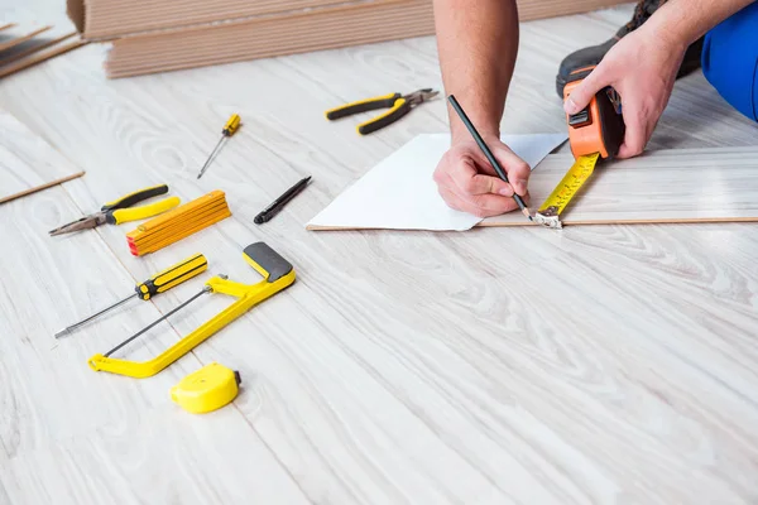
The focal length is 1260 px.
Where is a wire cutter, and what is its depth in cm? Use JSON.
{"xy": [123, 210], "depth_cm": 146.8}
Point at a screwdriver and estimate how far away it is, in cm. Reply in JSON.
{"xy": [153, 285], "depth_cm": 132.5}
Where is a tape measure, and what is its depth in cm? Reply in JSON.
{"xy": [585, 145], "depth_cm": 138.0}
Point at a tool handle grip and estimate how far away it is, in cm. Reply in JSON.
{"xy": [363, 106], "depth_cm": 165.1}
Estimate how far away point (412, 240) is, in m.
1.358
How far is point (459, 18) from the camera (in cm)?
144.6
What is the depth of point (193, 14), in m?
1.877
